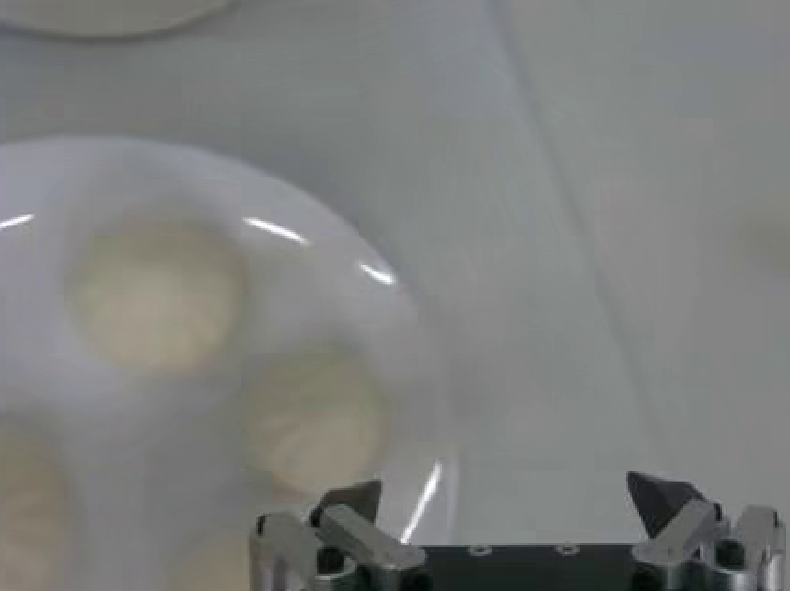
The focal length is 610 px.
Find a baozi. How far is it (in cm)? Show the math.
Pixel: (157, 295)
Endpoints: (141, 371), (173, 220)
Span in the image = √((173 - 141)² + (371 - 220)²) = 154 px
Physical span ≈ 8.2 cm
Distance from the camera = focal length × physical span / span in the image = 610 × 8.2 / 154 = 32.5 cm
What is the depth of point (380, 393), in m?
0.362
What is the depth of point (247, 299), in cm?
34.0
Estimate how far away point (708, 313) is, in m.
0.428
